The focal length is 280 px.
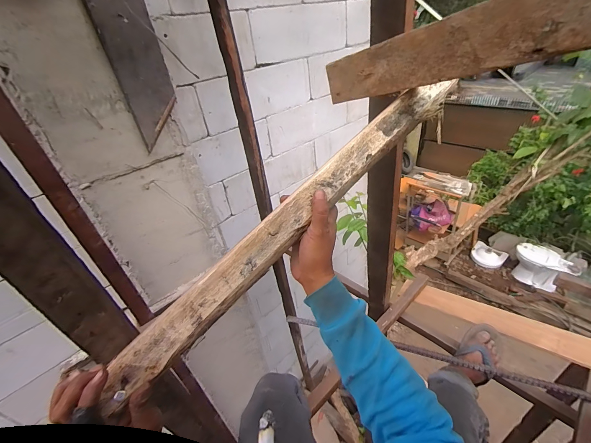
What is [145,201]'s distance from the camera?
101.5 centimetres

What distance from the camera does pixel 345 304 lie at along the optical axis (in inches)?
14.31

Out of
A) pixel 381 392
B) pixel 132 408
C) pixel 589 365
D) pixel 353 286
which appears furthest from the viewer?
pixel 353 286

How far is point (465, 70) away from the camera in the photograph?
13.89 inches

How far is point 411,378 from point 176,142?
40.57 inches

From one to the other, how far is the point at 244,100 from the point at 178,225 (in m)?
0.560

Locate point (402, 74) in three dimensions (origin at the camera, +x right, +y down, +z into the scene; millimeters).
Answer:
(160, -222, 416)

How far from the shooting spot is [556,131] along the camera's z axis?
1284 mm

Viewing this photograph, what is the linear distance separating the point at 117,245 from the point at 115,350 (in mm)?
788

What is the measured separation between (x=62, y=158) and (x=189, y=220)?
46.4cm

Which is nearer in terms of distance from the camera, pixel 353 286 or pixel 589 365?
pixel 589 365

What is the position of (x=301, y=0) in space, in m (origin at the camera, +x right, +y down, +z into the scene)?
(0.028, -0.951, 1.188)

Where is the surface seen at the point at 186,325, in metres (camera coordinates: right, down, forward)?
(-0.128, 0.122, 0.325)

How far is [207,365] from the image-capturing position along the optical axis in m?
1.566

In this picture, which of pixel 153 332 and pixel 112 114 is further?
pixel 112 114

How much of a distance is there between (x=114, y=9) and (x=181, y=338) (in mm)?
934

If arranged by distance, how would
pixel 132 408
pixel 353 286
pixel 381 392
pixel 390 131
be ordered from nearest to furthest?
1. pixel 132 408
2. pixel 381 392
3. pixel 390 131
4. pixel 353 286

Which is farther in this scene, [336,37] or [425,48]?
[336,37]

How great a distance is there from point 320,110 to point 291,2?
47.9 centimetres

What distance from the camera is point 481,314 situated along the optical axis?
93.1 centimetres

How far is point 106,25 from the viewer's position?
77.4 cm

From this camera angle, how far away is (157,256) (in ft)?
3.666

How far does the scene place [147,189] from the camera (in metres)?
1.003
